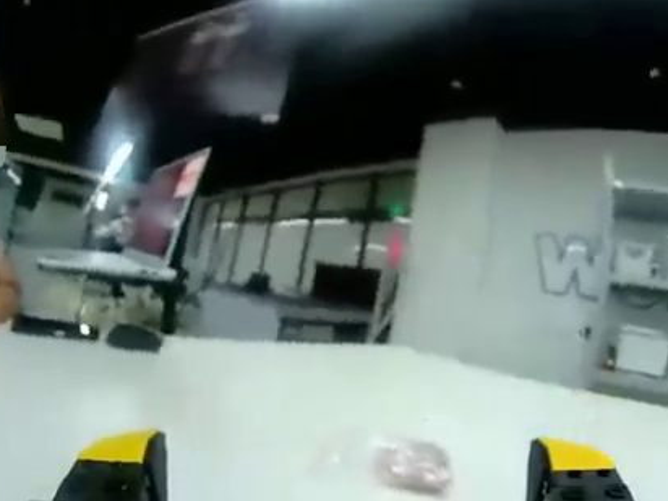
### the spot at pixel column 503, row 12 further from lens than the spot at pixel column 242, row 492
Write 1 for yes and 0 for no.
1

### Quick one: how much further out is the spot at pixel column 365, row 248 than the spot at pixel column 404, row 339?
About 1.29 m.

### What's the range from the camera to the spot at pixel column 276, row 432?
About 0.33 m.

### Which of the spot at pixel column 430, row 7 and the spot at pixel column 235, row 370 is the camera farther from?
The spot at pixel column 430, row 7.

